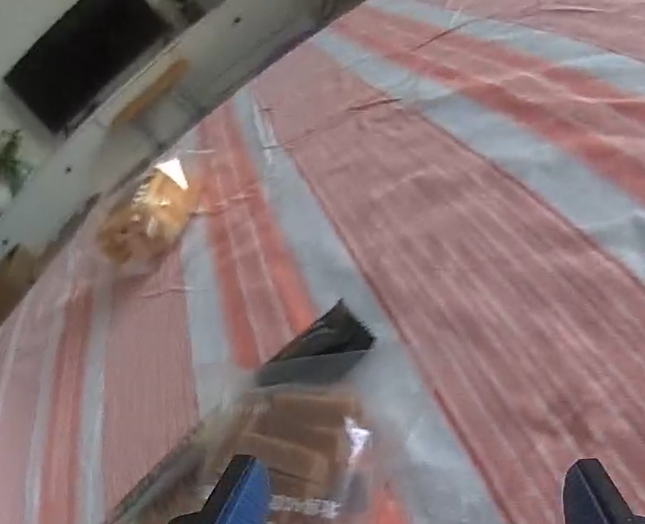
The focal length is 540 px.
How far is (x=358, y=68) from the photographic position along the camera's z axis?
460mm

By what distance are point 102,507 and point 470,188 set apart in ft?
0.886

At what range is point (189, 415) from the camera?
27.3cm

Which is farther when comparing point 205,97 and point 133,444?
point 205,97

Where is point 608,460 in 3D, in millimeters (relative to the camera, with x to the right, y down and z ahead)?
(85, 59, 136)

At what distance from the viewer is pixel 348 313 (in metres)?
0.238

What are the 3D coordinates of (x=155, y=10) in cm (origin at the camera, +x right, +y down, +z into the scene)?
(-97.0, -140.7, 266.9)

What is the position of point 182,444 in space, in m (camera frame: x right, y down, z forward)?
(-0.072, 0.087, 0.248)

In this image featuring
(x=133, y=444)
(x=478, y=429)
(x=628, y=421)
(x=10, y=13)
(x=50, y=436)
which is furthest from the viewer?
(x=10, y=13)

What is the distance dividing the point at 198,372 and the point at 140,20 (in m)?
2.938

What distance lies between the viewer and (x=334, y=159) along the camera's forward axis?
361 mm

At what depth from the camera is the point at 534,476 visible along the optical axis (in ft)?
0.482

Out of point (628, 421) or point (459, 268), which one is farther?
point (459, 268)

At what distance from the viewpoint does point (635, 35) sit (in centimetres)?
26.9

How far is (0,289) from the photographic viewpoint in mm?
2749

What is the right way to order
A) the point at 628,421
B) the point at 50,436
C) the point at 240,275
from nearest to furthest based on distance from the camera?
the point at 628,421 < the point at 240,275 < the point at 50,436

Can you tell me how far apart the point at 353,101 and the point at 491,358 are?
0.282 m

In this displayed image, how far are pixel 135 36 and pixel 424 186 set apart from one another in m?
2.946

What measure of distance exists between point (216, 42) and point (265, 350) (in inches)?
109.04

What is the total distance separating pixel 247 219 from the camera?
0.377 m

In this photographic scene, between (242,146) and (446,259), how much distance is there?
30.5 centimetres

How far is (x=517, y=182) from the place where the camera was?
0.240 metres

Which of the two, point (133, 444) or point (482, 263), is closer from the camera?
point (482, 263)
